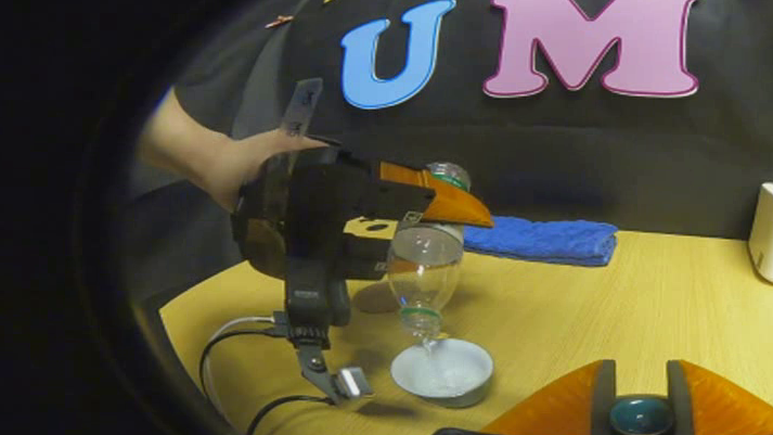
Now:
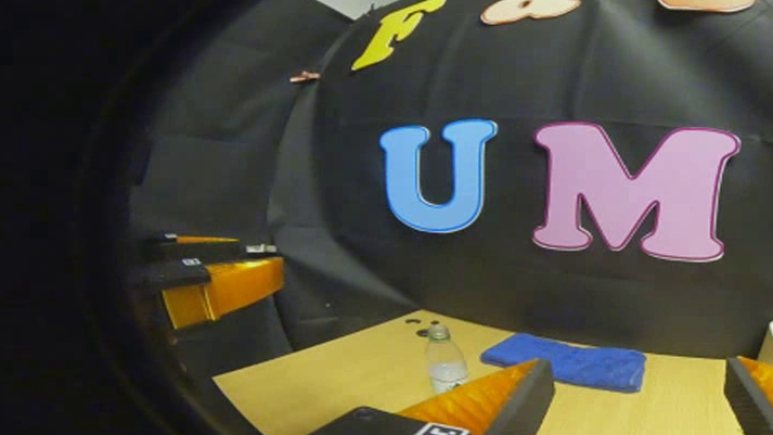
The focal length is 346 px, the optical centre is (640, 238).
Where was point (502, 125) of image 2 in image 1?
[461, 0]
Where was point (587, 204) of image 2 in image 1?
[542, 48]
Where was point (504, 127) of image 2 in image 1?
[462, 1]
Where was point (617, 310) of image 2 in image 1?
[578, 167]
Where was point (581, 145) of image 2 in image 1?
[538, 1]
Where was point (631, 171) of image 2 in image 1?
[590, 14]
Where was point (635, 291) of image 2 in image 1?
[600, 141]
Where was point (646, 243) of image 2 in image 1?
[608, 79]
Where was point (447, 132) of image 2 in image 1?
[406, 16]
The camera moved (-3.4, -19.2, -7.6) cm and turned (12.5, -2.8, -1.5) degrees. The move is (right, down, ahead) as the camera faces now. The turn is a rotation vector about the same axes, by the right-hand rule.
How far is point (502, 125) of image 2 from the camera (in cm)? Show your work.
Match in image 1: (461, 0)
Lens distortion: too large to triangulate
Estimated depth ≈ 66.4 cm
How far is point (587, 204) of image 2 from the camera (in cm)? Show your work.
Match in image 1: (542, 48)
Lens distortion: too large to triangulate
Estimated depth ≈ 68.2 cm
